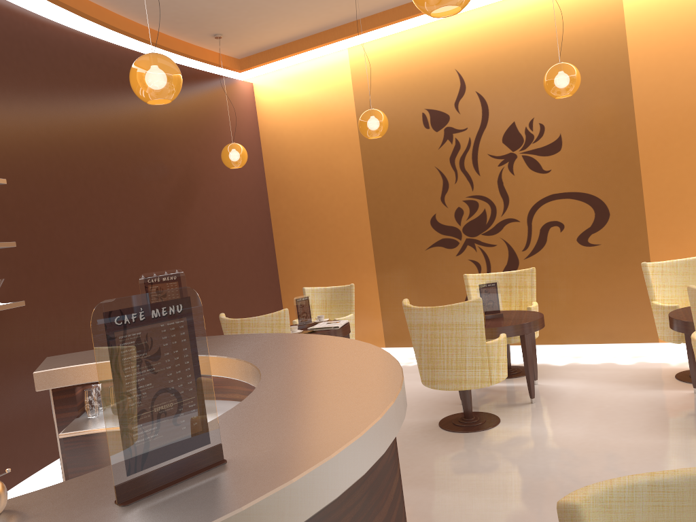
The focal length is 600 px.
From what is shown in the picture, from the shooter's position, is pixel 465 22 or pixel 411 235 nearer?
pixel 465 22

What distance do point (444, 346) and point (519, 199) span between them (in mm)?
2849

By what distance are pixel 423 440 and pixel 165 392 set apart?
3.45 metres

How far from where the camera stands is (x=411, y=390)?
5.87 meters

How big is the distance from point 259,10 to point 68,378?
454 centimetres

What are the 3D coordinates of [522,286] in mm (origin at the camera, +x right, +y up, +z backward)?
(1796, -263, -6209)

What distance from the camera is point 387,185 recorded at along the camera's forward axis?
7.40m

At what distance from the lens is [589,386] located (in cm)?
526

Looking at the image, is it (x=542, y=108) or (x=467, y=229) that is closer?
(x=542, y=108)

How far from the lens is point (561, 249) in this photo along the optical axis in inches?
254

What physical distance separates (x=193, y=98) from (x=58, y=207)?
2574 millimetres

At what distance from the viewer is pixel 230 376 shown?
2.74m

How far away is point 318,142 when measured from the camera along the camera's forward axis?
7825 millimetres

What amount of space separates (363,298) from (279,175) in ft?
6.67

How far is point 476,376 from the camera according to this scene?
14.4 ft

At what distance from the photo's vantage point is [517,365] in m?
6.31

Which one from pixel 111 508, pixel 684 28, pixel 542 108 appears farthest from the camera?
pixel 542 108

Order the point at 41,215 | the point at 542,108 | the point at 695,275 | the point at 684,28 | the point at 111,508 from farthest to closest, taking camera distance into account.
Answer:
the point at 542,108
the point at 684,28
the point at 695,275
the point at 41,215
the point at 111,508

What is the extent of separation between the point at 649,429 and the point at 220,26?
18.4ft

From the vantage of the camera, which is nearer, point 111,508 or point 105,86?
point 111,508

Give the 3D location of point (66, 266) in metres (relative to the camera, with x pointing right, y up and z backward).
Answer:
(-2.42, -0.04, -5.17)

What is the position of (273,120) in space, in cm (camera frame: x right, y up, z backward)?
(-100, 189, -814)

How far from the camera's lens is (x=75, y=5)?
5.30 meters
